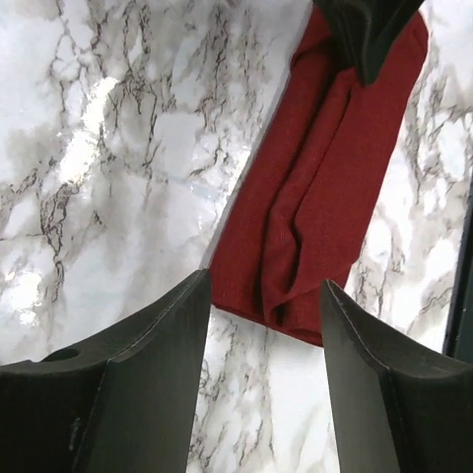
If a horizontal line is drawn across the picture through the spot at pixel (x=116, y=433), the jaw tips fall above it.
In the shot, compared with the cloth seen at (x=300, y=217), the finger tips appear lower.
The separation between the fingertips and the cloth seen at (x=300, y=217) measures 0.104 metres.
